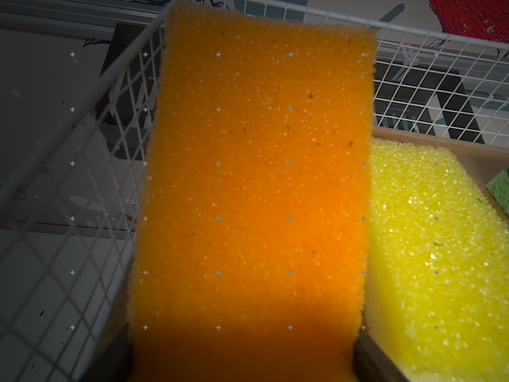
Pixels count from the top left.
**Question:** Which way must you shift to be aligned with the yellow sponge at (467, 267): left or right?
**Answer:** Right

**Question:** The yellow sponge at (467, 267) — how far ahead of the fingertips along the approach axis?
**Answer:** Approx. 0.8 inches

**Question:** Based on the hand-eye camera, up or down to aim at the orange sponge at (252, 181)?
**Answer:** Up

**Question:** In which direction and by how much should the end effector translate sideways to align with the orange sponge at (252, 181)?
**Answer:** Right: 0.2 inches

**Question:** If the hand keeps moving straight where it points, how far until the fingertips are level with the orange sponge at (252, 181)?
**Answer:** Approx. 0.3 inches

